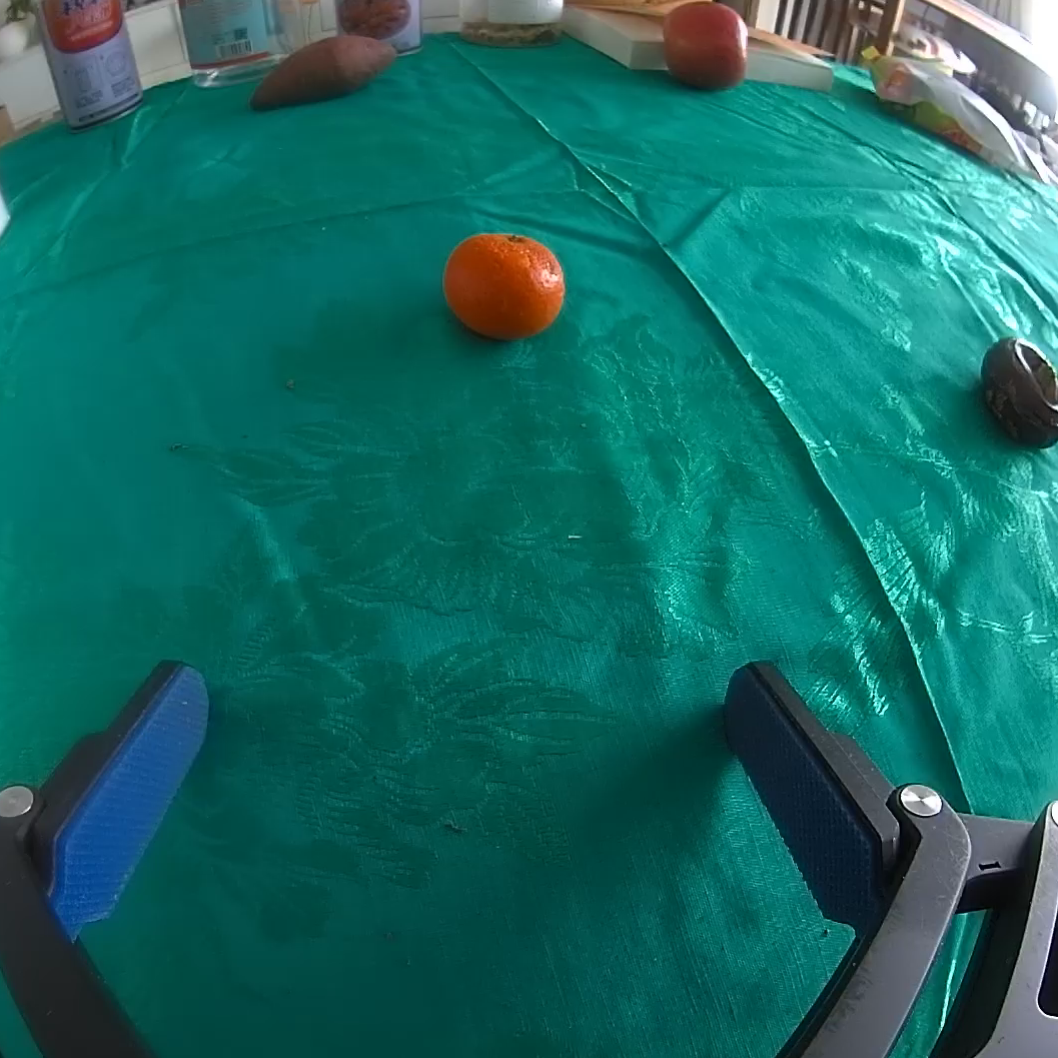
1. Which would the camera see as farther away: the red apple @ column 706, row 44 or the green tablecloth @ column 471, row 531?
The red apple is further.
2. Give the depth of the sweet potato @ column 322, row 71 relative to the camera. Round it.
Roughly 11 inches.
3. What's the camera depth reading for the orange mandarin @ column 503, row 284? Round it.
About 6 inches.
